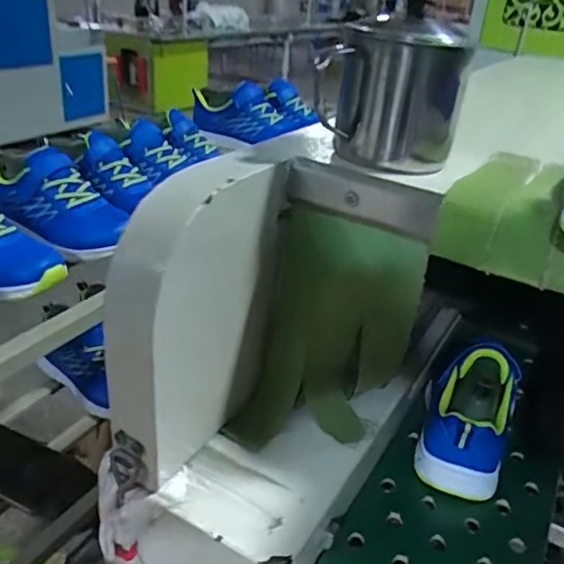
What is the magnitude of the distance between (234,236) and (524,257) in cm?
18.1

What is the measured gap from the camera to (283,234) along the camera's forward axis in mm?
412

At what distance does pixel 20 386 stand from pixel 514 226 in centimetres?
67.3

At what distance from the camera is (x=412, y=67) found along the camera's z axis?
381 millimetres

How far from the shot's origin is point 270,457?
1.405ft

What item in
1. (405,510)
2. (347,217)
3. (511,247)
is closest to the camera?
(511,247)

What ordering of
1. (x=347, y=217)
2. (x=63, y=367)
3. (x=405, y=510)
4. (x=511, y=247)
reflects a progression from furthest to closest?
(x=63, y=367)
(x=405, y=510)
(x=347, y=217)
(x=511, y=247)

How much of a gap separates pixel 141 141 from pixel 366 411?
45.8cm

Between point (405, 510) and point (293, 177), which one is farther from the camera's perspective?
point (405, 510)

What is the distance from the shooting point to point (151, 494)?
15.25 inches

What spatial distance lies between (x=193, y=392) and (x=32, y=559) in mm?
240

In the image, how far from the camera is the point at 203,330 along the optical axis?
0.454 metres

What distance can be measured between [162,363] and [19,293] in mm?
146

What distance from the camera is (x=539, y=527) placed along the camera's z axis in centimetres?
45.8

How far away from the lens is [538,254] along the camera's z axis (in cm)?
33.7

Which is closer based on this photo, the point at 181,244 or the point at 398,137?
the point at 181,244

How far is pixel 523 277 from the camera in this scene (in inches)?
13.81

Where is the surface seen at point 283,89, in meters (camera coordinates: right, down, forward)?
(0.003, -0.318, 0.957)

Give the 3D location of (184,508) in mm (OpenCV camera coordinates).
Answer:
(-64, 150, 383)

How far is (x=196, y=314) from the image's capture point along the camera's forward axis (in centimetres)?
43.5

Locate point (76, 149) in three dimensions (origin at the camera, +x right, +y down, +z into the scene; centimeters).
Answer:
(-23.7, -15.2, 66.5)

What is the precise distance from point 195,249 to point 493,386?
27.9 cm

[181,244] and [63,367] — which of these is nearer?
[181,244]
